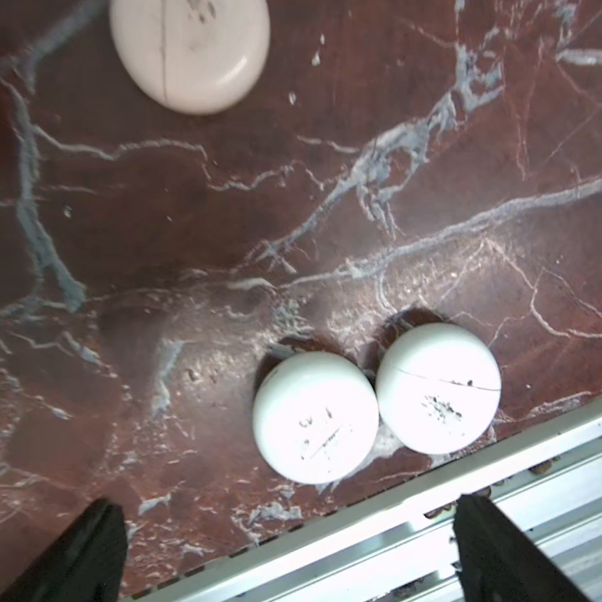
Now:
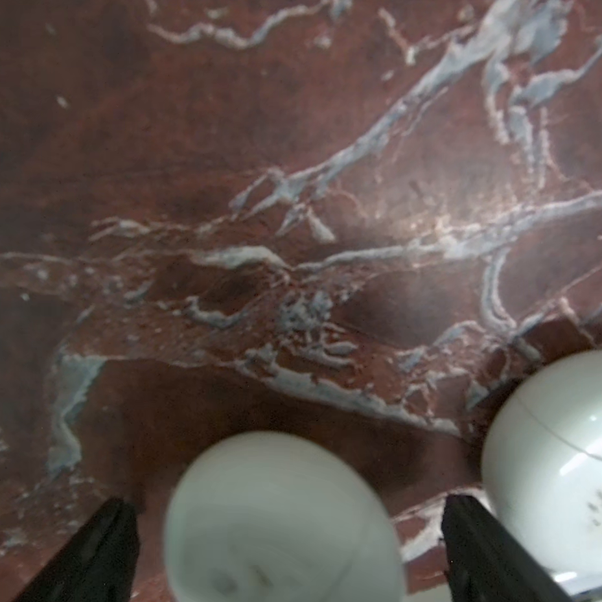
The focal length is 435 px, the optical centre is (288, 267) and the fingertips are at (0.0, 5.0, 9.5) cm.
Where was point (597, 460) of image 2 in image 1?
[416, 377]
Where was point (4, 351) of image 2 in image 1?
[134, 341]
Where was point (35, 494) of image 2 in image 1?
[144, 427]
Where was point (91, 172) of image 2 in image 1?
[181, 248]
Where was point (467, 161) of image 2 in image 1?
[356, 230]
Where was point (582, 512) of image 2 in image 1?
[420, 408]
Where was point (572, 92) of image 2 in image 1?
[400, 195]
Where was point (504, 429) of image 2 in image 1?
[381, 368]
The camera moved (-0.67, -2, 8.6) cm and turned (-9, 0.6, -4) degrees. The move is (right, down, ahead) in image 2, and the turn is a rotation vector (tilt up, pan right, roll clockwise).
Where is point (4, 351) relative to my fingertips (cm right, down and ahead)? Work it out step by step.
Match in image 1: (134, 341)
Lens distortion: small
Without the rotation = (134, 341) rotated by (9, -0.6, 4) degrees = (128, 261)
Parallax in x = 128 - 4 = 124 px
Pixels from centre = 128 - 288 = -160 px
Depth = (focal length × move right - pixels from centre × move ahead) / parallax = (435 × (-0.67) - (-160) × 8.6) / 124 = (-291.45 - (-1376)) / 124 = 1084.55 / 124 = 8.7 cm
Right of the camera = (x - centre x) × depth / focal length = (4 - 288) × 8.7 / 435 = -5.7 cm
Down from the camera = (y - centre y) × depth / focal length = (351 - 267) × 8.7 / 435 = 1.7 cm
From the fingertips = (right, down, depth) - fingertips = (-5.7, 1.7, 8.7) - (0.0, 5.0, 9.5) = (-5.7, -3.3, -0.8) cm
Would the fingertips close on that exact spot? no
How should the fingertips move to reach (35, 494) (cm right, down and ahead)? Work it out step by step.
Match in image 1: (144, 427)
Lens distortion: small
Without the rotation = (144, 427) rotated by (9, -0.6, 4) degrees = (137, 344)
Parallax in y = 344 - 494 = -150 px
Pixels from centre = 344 - 267 = 77 px
Depth = (focal length × move down - pixels from centre × move ahead) / parallax = (435 × (-2) - 77 × 8.6) / (-150) = (-870 - 662.2) / (-150) = -1532.2 / (-150) = 10.2 cm
Right of the camera ≈ -5.9 cm
Down from the camera ≈ 5.0 cm
From the fingertips = (right, down, depth) - fingertips = (-5.9, 5.0, 10.2) - (0.0, 5.0, 9.5) = (-5.9, 0.0, 0.7) cm
Would the fingertips close on that exact spot? no
